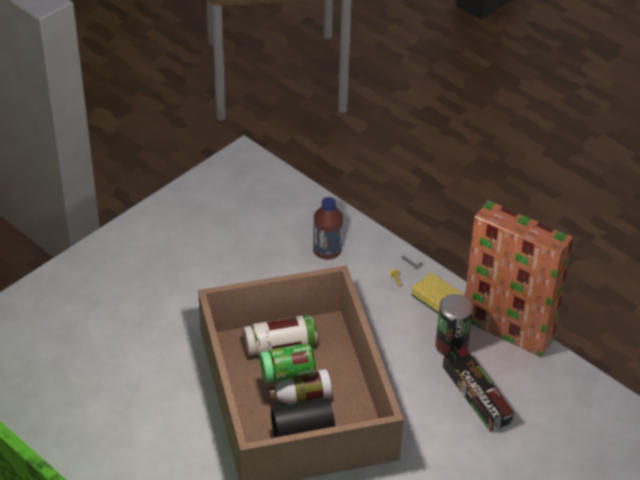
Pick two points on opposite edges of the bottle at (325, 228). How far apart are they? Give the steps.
Real size ≈ 6.0 cm
Edge pixels: (313, 228), (342, 228)
Apparent size = 342 - 313 = 29 px
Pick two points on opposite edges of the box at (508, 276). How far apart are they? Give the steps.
Real size ≈ 18.8 cm
Edge pixels: (468, 269), (563, 287)
Apparent size = √((563 - 468)² + (287 - 269)²) = 97 px
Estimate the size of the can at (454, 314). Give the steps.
Real size ≈ 11.6 cm
Edge pixels: (451, 351), (457, 294)
Apparent size = √((457 - 451)² + (351 - 294)²) = 57 px
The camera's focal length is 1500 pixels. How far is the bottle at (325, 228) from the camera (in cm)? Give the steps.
Distance = focal length × real size / apparent size = 1500 × 6.0 / 29 = 310.3 cm
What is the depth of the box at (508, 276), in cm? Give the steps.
Distance = focal length × real size / apparent size = 1500 × 18.8 / 97 = 290.7 cm
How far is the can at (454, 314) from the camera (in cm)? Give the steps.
Distance = focal length × real size / apparent size = 1500 × 11.6 / 57 = 305.3 cm
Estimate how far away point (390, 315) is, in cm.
304.2
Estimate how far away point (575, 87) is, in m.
4.78
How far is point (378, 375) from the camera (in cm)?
278.6
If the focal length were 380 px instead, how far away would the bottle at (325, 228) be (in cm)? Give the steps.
Distance = focal length × real size / apparent size = 380 × 6.0 / 29 = 78.6 cm
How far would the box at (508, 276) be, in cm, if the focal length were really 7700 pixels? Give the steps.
Distance = focal length × real size / apparent size = 7700 × 18.8 / 97 = 1492.4 cm
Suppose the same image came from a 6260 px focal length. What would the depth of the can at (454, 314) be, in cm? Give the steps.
Distance = focal length × real size / apparent size = 6260 × 11.6 / 57 = 1274.0 cm
